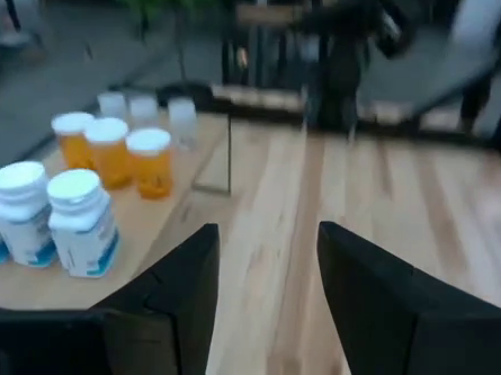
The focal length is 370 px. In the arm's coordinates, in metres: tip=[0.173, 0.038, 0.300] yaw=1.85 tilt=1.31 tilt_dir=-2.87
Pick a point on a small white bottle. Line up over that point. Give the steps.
Small white bottle: pixel (81, 222)
Where the gripper would land: below the image
Error right in the image ~ -0.124 m
Error up in the image ~ 0.126 m
Image right, in the arm's axes = (cos(yaw), sin(yaw)) = (cos(1.85), sin(1.85)) = (-0.276, 0.961)
Image up, in the arm's axes = (-sin(yaw), cos(yaw)) = (-0.961, -0.276)
Move = error right * image right + error up * image up = -0.124 * (-0.276, 0.961) + 0.126 * (-0.961, -0.276) = (-0.087, -0.154) m
Target = tip + move = (0.173, 0.038) + (-0.087, -0.154) = (0.086, -0.116) m
Distance to move = sqrt((-0.087)**2 + (-0.154)**2) = 0.177 m
Lined up already (within 0.02 m)? 0.177 >= 0.02, so no
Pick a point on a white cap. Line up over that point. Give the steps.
White cap: pixel (149, 140)
Where the gripper would land: below the image
Error right in the image ~ -0.096 m
Error up in the image ~ 0.249 m
Image right, in the arm's axes = (cos(yaw), sin(yaw)) = (cos(1.85), sin(1.85)) = (-0.276, 0.961)
Image up, in the arm's axes = (-sin(yaw), cos(yaw)) = (-0.961, -0.276)
Move = error right * image right + error up * image up = -0.096 * (-0.276, 0.961) + 0.249 * (-0.961, -0.276) = (-0.213, -0.161) m
Target = tip + move = (0.173, 0.038) + (-0.213, -0.161) = (-0.040, -0.123) m
Distance to move = sqrt((-0.213)**2 + (-0.161)**2) = 0.267 m
Lined up already (within 0.02 m)? 0.267 >= 0.02, so no
